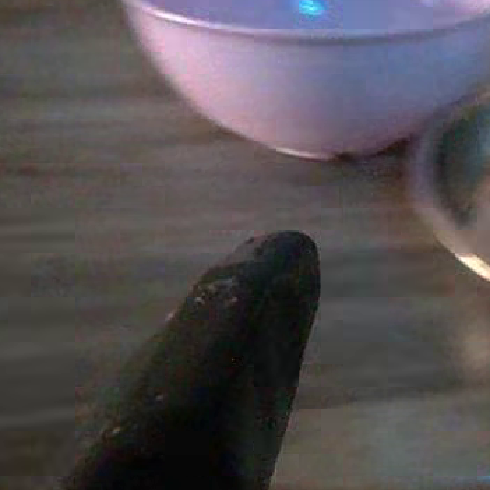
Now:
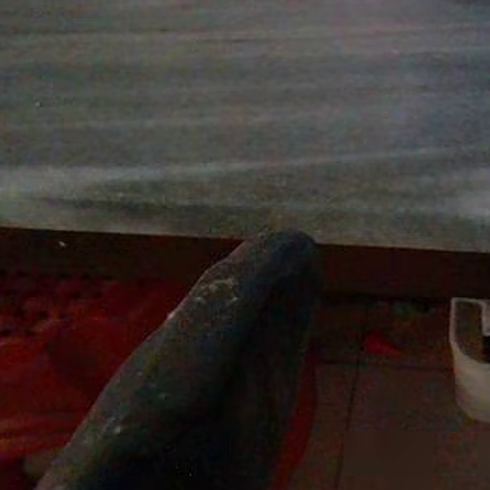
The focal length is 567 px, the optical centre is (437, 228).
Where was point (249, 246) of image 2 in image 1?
on the gripper
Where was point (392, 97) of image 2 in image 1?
hidden
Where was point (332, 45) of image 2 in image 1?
[146, 243]
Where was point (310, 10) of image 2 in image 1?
[130, 196]
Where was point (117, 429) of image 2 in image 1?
on the gripper
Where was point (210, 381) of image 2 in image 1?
on the gripper
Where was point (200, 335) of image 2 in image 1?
on the gripper
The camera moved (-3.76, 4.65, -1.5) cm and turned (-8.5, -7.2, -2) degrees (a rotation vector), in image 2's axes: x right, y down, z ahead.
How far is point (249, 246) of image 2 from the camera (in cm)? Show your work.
Match in image 1: it moves with the camera, so can't triangulate
Depth by eye: about 8.7 cm
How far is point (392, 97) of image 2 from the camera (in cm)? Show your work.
Match in image 1: hidden, so can't triangulate
Depth by eye: about 21.0 cm
